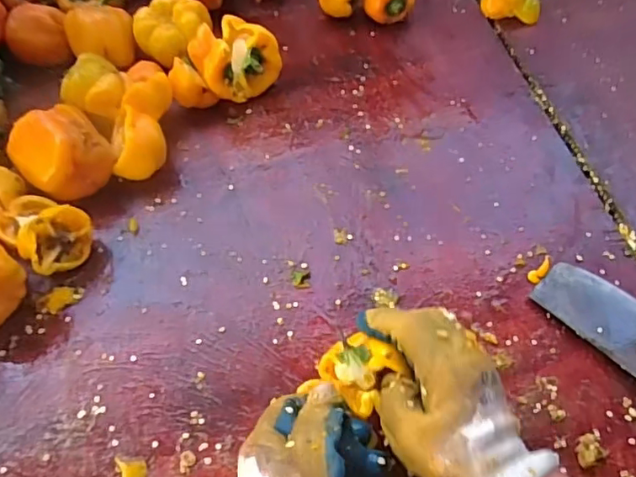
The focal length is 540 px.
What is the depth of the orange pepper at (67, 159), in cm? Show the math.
Edge pixels: (24, 114), (95, 193)
Real size ≈ 9.7 cm
Size in pixels = √((95 - 24)² + (193 - 114)²) = 106 px
Distance from the camera = focal length · real size / size in pixels = 540 · 9.7 / 106 = 49.4 cm
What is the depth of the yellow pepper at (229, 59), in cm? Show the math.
Edge pixels: (188, 57), (282, 57)
Real size ≈ 9.7 cm
Size in pixels = 282 - 188 = 94 px
Distance from the camera = focal length · real size / size in pixels = 540 · 9.7 / 94 = 55.7 cm
